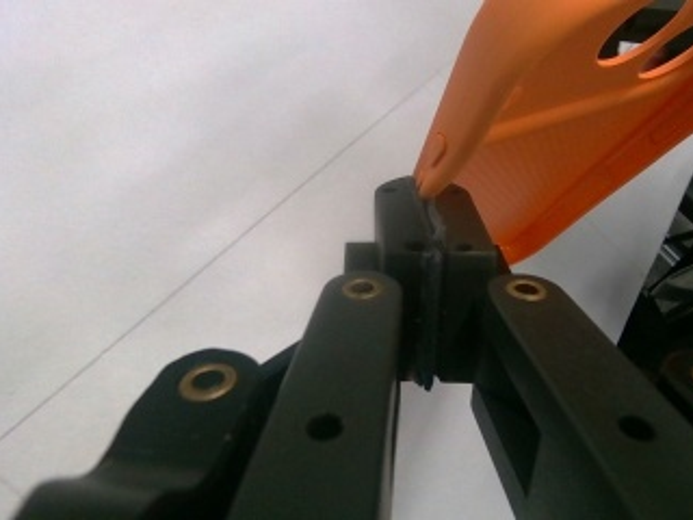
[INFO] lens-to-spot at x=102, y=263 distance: 0.21 m.
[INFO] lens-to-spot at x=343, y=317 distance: 0.07 m.
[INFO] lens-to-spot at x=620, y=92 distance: 0.12 m.
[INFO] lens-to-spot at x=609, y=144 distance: 0.15 m.
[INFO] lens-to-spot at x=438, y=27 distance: 0.33 m.
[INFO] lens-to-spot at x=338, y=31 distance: 0.29 m.
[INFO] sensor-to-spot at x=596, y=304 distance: 0.29 m.
